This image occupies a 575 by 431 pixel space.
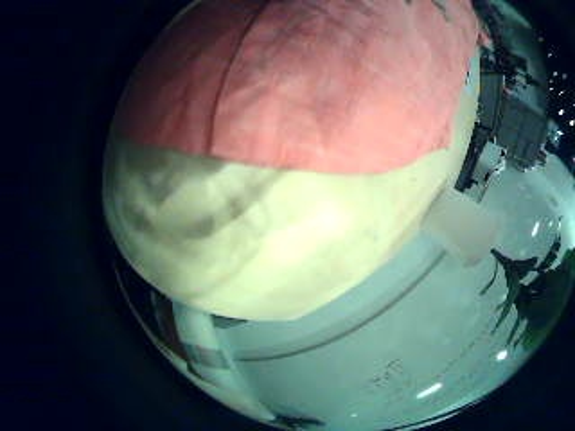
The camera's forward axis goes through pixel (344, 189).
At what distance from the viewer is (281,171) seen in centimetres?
8.5

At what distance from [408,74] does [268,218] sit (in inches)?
6.03

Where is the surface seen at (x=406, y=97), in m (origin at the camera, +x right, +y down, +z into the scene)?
(0.044, -0.066, 0.079)

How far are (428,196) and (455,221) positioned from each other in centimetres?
12.0

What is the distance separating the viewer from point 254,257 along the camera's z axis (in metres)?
0.110

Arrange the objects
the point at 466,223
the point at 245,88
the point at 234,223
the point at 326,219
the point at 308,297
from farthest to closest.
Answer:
the point at 466,223
the point at 308,297
the point at 326,219
the point at 234,223
the point at 245,88

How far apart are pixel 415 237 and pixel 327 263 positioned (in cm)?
86.1

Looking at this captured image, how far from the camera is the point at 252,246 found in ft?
0.336

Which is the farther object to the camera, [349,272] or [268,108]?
[349,272]

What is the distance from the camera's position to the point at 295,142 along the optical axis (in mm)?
62

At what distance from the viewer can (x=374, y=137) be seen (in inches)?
3.22

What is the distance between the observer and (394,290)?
67.2 centimetres

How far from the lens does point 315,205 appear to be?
11.8 centimetres

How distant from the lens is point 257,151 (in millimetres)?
52

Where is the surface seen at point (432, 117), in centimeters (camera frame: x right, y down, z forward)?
(8.3, -6.9, 10.5)

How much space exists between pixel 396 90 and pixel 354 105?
36 millimetres

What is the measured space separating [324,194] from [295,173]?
3.4 centimetres

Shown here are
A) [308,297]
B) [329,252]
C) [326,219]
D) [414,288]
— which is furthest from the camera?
[414,288]

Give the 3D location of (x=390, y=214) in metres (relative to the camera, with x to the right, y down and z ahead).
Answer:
(0.076, 0.041, 0.214)

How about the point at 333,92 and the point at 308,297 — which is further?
the point at 308,297

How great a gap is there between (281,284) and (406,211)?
0.255 metres

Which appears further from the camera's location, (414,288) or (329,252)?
(414,288)

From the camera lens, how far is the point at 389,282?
0.707 meters
